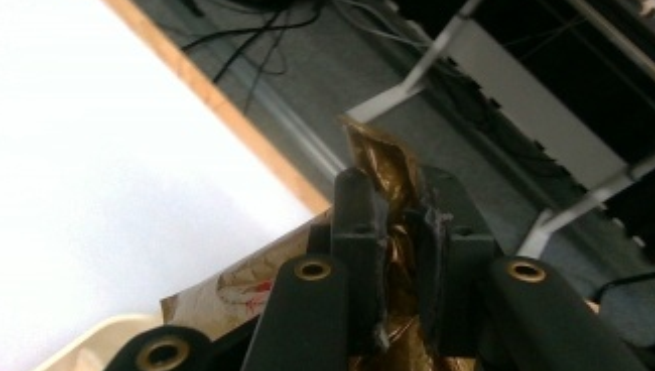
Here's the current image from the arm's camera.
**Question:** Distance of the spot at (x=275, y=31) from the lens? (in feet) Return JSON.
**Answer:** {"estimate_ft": 5.3}

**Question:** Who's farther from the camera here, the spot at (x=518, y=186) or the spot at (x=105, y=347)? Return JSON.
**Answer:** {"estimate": "spot at (x=518, y=186)"}

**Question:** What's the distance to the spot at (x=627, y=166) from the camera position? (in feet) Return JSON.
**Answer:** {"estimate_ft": 4.5}

